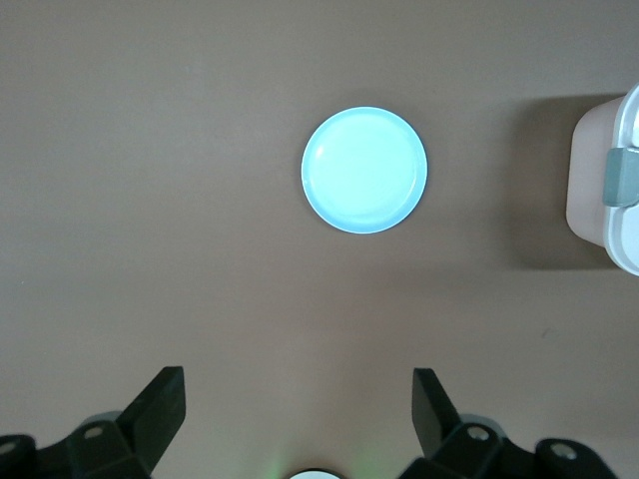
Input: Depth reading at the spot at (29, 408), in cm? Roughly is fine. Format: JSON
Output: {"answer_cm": 70}
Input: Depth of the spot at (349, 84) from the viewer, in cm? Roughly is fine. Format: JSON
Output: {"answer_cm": 57}
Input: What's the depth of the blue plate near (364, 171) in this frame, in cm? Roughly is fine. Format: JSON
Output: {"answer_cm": 58}
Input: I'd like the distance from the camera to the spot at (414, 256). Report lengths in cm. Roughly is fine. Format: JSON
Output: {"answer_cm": 61}
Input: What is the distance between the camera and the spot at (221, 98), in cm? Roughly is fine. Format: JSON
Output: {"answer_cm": 58}
